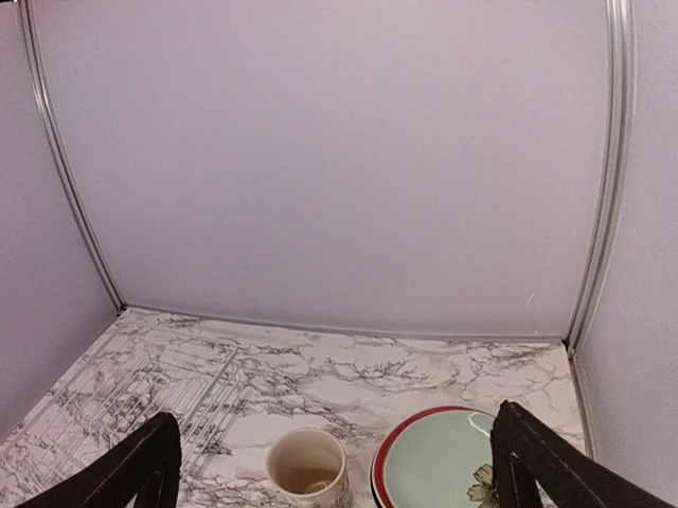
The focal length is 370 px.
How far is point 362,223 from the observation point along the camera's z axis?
638mm

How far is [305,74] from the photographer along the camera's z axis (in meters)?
0.53

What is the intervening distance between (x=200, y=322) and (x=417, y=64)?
28.95 inches

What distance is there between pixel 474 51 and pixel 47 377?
114.9 centimetres

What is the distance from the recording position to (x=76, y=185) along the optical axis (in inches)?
32.27

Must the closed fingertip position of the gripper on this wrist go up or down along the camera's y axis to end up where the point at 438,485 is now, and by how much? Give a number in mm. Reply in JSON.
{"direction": "down", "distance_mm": 262}

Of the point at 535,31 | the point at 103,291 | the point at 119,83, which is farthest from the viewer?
the point at 103,291

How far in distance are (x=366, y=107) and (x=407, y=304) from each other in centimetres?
37.6

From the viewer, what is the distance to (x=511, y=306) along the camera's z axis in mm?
633

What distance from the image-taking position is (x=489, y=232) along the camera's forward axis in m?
0.58

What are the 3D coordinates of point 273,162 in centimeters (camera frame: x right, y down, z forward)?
(-9.9, -15.6, 62.7)

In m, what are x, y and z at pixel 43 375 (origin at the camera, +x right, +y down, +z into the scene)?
(-0.739, 0.321, 0.705)

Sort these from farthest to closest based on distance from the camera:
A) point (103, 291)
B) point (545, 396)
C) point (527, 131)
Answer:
point (103, 291) > point (545, 396) > point (527, 131)

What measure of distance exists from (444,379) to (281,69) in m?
0.59

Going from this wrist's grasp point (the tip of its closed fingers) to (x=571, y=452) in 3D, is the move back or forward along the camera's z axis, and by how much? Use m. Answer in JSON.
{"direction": "back", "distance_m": 0.032}

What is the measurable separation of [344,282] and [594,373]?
511 mm

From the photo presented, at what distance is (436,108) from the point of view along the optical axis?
0.50 metres

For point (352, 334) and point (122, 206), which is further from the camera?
point (122, 206)

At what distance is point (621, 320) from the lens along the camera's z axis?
43.1 cm

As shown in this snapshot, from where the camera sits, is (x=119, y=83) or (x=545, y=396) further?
(x=119, y=83)

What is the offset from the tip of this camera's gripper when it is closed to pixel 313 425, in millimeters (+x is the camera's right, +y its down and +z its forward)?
(-29, 237, 463)

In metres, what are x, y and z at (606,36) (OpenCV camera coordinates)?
(0.402, -0.312, 0.360)

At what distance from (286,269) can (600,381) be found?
0.64 metres

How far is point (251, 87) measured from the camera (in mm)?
566

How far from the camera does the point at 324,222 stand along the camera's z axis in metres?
0.66

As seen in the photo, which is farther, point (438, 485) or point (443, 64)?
point (443, 64)

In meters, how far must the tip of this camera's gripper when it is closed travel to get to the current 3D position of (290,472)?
0.40
